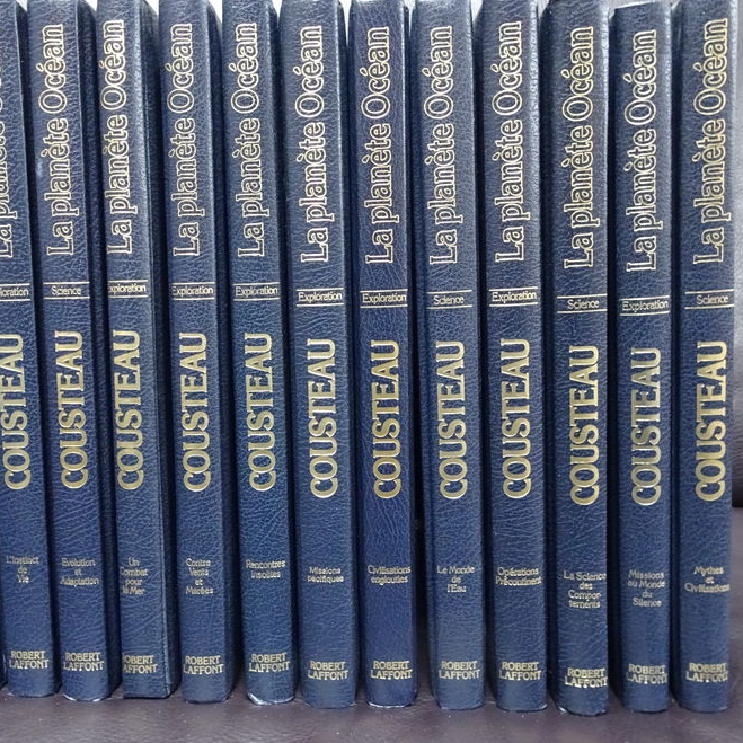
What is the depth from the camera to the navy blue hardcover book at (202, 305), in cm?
42.1
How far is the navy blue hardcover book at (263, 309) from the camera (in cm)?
42.0
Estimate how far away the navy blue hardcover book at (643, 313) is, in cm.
41.8
